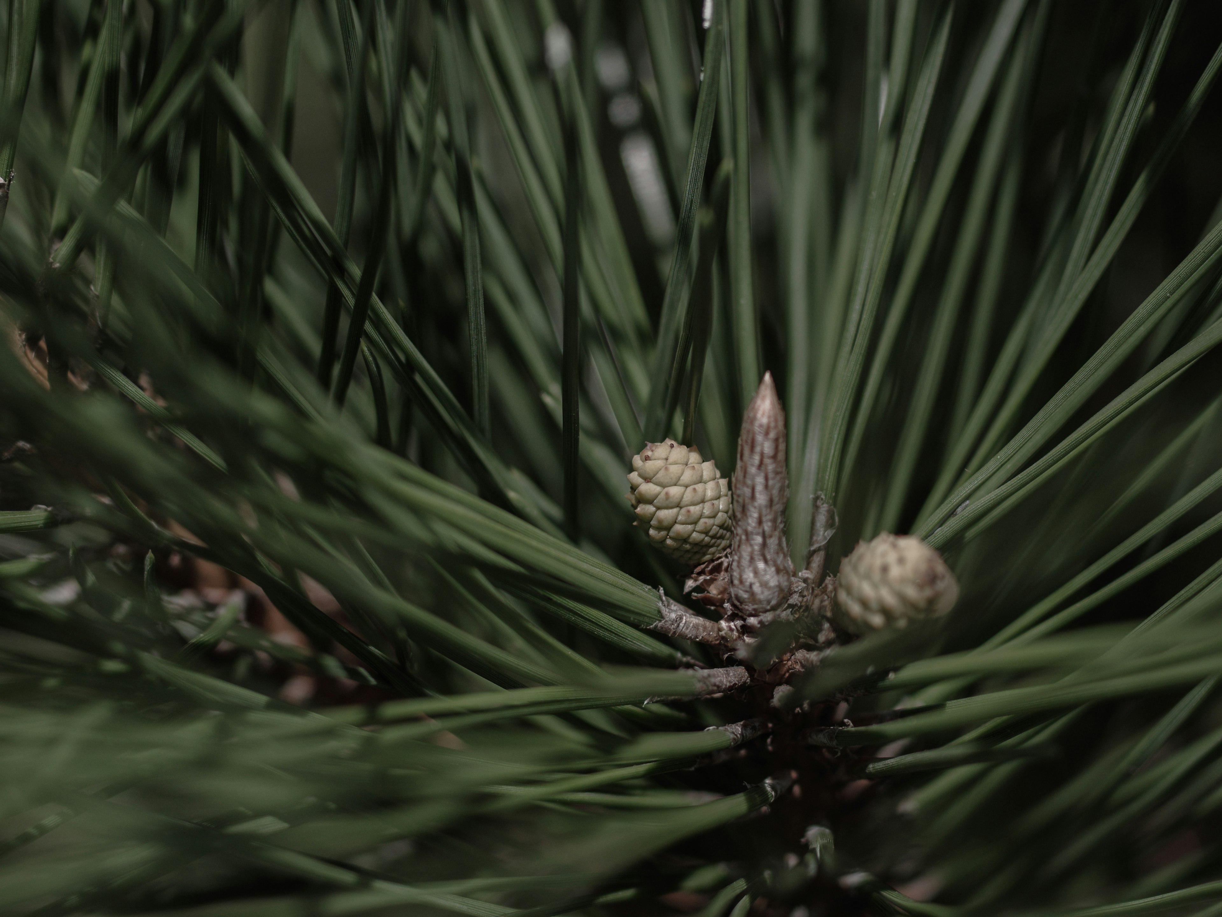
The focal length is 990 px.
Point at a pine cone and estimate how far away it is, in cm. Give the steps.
Pixel: (681, 501)
Opposite edges: (649, 443), (711, 558)
Size in pixels = sqrt((711 - 649)^2 + (558 - 443)^2) = 131 px
Real size: about 1.7 cm
Distance from the camera = focal length * real size / size in pixels = 990 * 1.7 / 131 = 12.8 cm
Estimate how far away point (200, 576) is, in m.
0.171
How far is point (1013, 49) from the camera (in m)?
0.144
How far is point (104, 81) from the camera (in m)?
0.126
